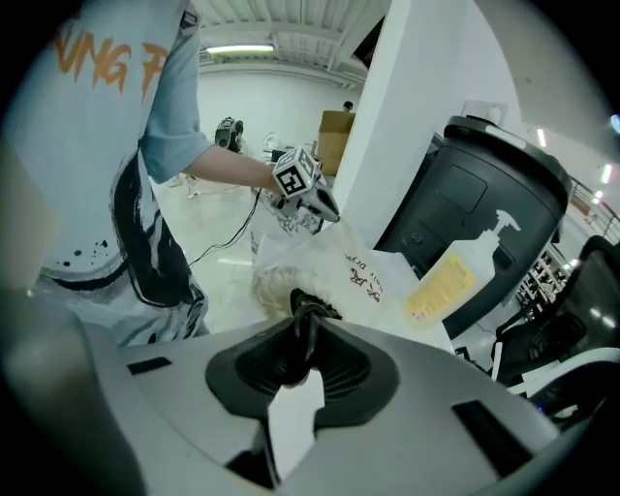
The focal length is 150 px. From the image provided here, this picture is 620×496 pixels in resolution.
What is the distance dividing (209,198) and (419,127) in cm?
242.2

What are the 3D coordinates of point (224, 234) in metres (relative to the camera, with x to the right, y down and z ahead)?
(-0.906, -0.125, 1.442)

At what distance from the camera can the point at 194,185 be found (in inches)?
79.69

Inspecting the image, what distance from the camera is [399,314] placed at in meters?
0.319

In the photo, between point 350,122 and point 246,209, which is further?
point 246,209

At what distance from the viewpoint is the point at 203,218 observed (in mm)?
1570

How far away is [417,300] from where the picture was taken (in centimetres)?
27.9

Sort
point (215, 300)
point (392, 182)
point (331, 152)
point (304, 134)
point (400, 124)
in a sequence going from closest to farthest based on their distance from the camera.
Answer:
point (400, 124) → point (392, 182) → point (215, 300) → point (331, 152) → point (304, 134)

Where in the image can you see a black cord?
[302, 309]

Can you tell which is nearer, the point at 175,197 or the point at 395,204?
the point at 395,204

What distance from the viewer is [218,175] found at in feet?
0.925

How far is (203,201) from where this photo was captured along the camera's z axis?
1.807 metres

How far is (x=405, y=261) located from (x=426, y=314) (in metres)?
0.234

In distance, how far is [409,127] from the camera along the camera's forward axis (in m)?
0.357

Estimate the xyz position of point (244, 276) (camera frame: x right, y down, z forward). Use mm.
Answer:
(-531, 249, 1142)

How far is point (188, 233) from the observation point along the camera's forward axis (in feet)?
4.510

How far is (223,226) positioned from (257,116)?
324.4 cm

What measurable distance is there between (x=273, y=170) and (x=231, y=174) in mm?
102
